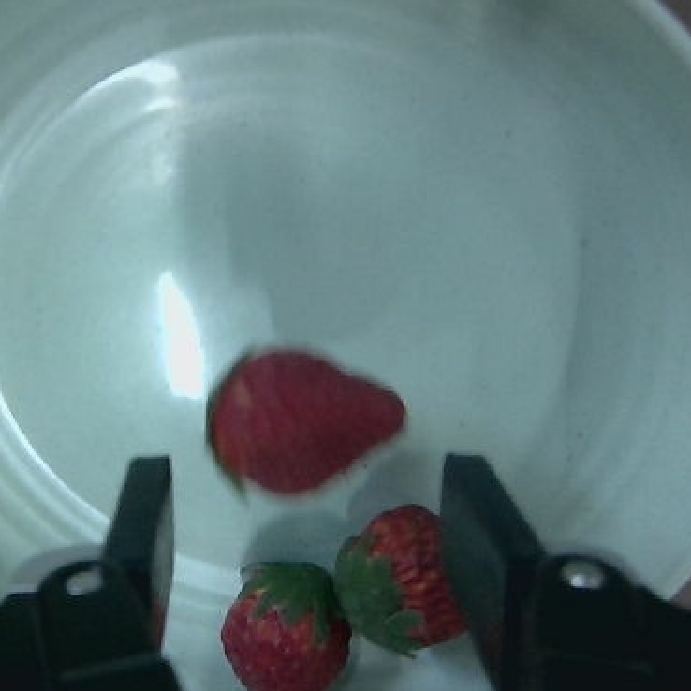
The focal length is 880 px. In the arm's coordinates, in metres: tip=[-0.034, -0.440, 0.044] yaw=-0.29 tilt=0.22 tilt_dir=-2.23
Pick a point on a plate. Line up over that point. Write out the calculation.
Plate: pixel (338, 109)
Spot straight below the gripper: (316, 413)
Error right in the image ≈ 0.004 m
Error up in the image ≈ 0.065 m
Image right, in the arm's axes = (cos(yaw), sin(yaw)) = (cos(-0.29), sin(-0.29)) = (0.958, -0.286)
Image up, in the arm's axes = (-sin(yaw), cos(yaw)) = (0.286, 0.958)
Move = error right · image right + error up · image up = 0.004 · (0.958, -0.286) + 0.065 · (0.286, 0.958) = (0.022, 0.061) m
New position = tip + move = (-0.034, -0.440) + (0.022, 0.061) = (-0.012, -0.379) m
Length of the move = √(0.022² + 0.061²) = 0.065 m
Already lined up (within 0.02 m)? 0.065 ≥ 0.02, so no
